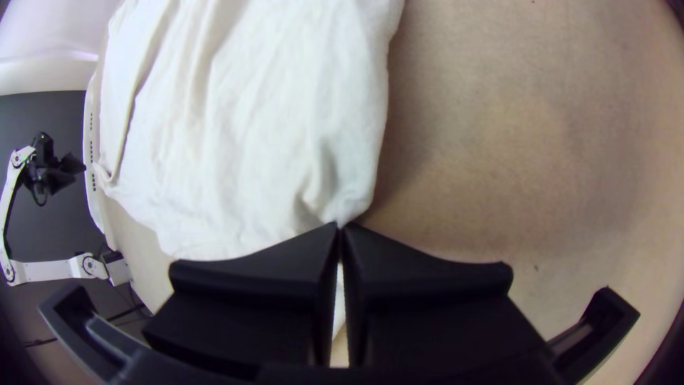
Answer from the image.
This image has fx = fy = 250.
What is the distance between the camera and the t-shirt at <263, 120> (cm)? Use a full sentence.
The t-shirt at <263, 120> has a depth from the camera of 12.6 centimeters.

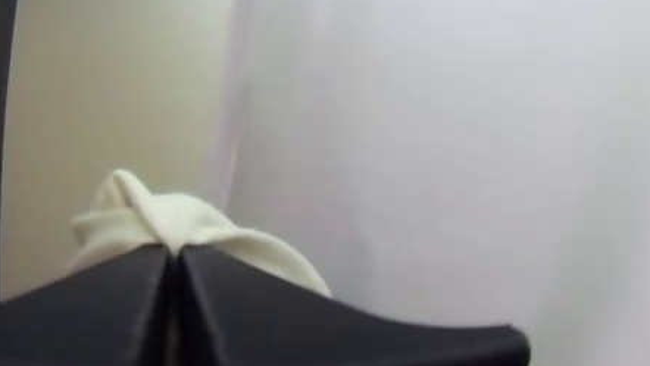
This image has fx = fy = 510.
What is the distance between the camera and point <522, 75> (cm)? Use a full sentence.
Point <522, 75> has a depth from the camera of 53.7 centimeters.

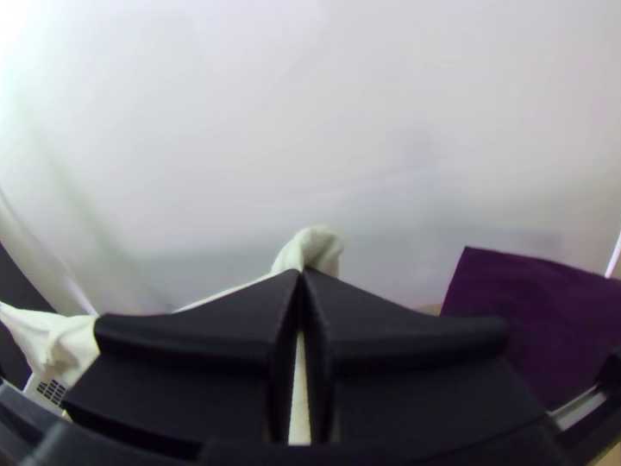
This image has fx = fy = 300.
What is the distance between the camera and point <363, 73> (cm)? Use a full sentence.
Point <363, 73> has a depth from the camera of 35.8 centimeters.

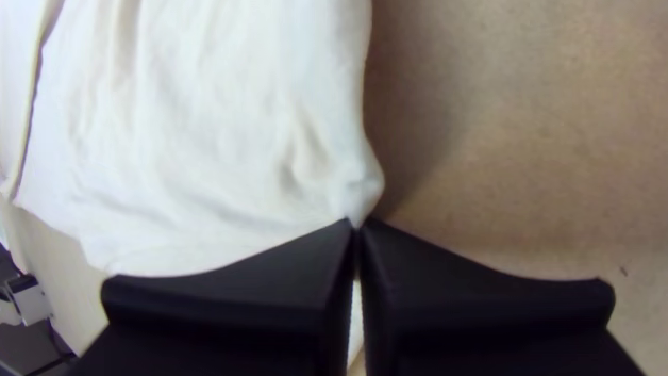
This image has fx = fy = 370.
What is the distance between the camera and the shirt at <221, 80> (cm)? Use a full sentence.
The shirt at <221, 80> has a depth from the camera of 12.9 centimeters.

